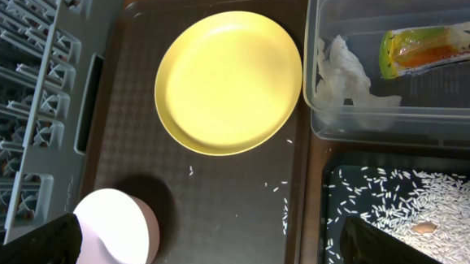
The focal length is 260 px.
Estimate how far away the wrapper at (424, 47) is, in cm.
26.0
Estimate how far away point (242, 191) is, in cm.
30.7
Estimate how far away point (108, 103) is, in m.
0.397
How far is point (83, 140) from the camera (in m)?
0.379
